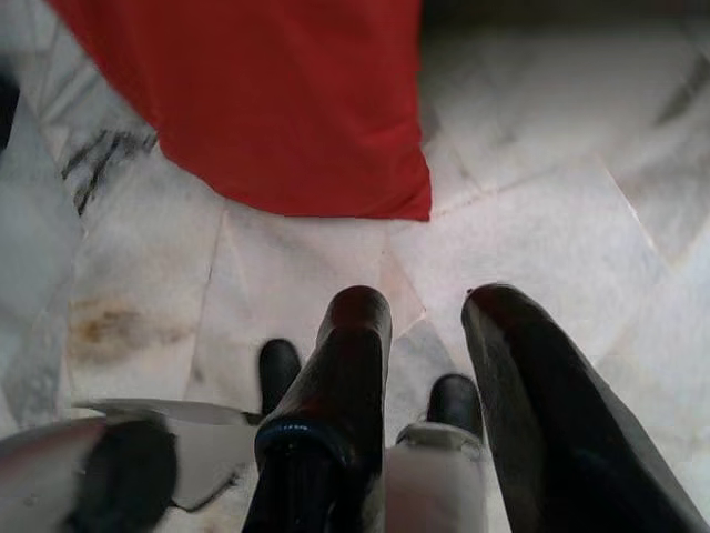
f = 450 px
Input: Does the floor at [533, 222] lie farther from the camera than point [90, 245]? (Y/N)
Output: N
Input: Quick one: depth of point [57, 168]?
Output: I'd estimate 80.5 centimeters.
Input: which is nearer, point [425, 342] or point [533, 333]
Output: Closer: point [533, 333]
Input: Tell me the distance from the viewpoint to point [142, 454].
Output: Close to 32.9 centimeters.
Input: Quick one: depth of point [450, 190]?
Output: I'd say 62.3 centimeters.
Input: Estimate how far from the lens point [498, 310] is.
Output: I'd say 8.7 centimeters.
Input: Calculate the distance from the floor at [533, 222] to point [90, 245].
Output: I get 71.5 centimeters.
